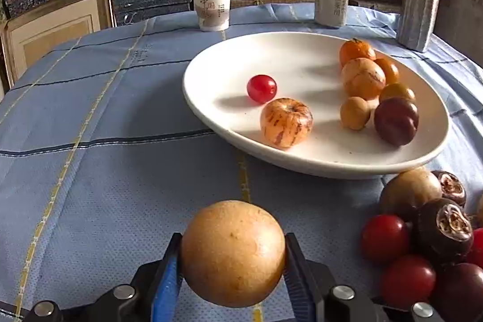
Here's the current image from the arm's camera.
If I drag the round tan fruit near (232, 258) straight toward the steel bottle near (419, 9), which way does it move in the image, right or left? right
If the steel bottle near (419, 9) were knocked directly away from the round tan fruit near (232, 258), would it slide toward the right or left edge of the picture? right
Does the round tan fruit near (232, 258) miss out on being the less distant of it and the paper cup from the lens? no
